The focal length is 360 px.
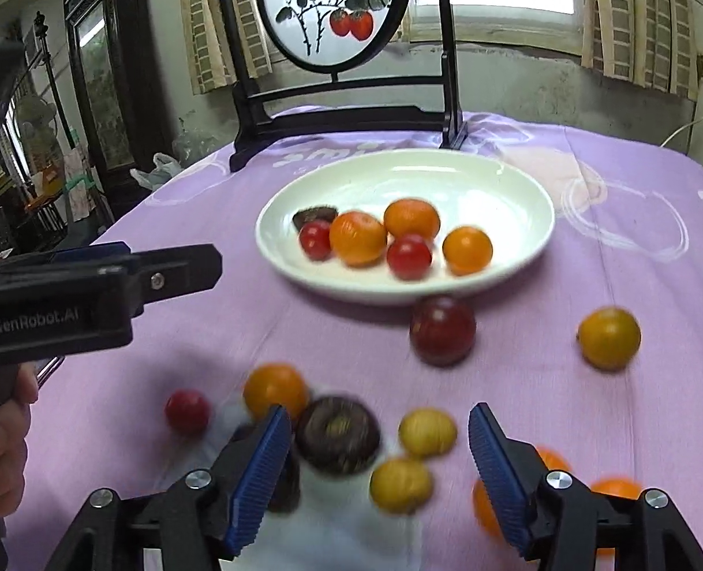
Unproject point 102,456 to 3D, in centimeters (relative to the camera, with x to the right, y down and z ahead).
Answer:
(-18.0, 11.3, 18.3)

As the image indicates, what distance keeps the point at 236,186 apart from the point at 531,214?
14.70 inches

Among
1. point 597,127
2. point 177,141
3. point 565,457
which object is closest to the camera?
point 565,457

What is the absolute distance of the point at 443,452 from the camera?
0.160 m

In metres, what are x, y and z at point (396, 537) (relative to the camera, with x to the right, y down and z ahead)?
(0.018, 0.113, 0.131)

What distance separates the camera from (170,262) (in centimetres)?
11.4

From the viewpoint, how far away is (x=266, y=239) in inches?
11.22

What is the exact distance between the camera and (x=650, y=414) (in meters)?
0.139

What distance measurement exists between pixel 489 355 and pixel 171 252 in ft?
0.586

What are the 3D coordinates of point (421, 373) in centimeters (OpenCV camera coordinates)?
(4.1, 5.1, 20.0)

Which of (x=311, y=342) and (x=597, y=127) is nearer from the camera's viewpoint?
(x=311, y=342)

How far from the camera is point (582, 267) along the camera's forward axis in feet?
0.791

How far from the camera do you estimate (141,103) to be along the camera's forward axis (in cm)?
121.2

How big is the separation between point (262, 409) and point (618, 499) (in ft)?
0.526

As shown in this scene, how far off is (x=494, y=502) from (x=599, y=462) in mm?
106

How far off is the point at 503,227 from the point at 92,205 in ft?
6.542

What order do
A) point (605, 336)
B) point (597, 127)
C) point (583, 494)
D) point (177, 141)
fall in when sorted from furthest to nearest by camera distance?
1. point (177, 141)
2. point (597, 127)
3. point (605, 336)
4. point (583, 494)

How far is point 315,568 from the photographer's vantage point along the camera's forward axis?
12.4cm

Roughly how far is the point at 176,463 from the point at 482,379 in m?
0.191

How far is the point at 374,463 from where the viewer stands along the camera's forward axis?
0.162m

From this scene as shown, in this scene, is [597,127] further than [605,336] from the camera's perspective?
Yes

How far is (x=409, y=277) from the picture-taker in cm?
24.4
